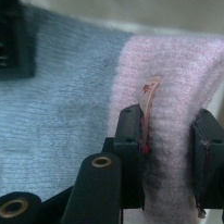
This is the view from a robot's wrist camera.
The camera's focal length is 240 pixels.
From where this photo was taken, how far away is point 52,91?
A: 261 mm
B: 137 mm
C: 38 mm
D: 72 mm
Answer: B
How far away from the viewer does point 212,130 sit?
A: 79 mm
B: 48 mm
Answer: A
Can you tell me whether point 111,45 or point 138,160 is closer to the camera?
A: point 138,160
B: point 111,45
Answer: A
Tell me which of point 91,46 and the pink cuff at 172,96 sits nearer to the lens.
A: point 91,46
B: the pink cuff at 172,96
Answer: B
From the camera, how far is point 15,10?
A: 48 mm
B: 69 mm
C: 139 mm
D: 98 mm
Answer: D
From where this photo was taken, how far away is point 149,205?
A: 92 mm
B: 135 mm
Answer: A
